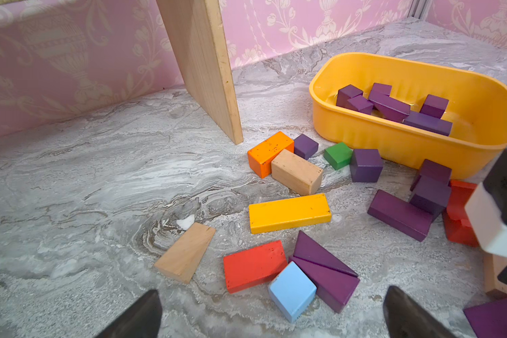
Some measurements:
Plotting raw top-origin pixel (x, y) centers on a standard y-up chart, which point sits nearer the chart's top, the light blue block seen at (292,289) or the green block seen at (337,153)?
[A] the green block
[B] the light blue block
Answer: [B]
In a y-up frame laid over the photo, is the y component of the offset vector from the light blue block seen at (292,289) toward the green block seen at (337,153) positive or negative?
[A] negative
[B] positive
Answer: [B]
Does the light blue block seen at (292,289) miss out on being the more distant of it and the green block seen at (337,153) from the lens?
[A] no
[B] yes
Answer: [B]
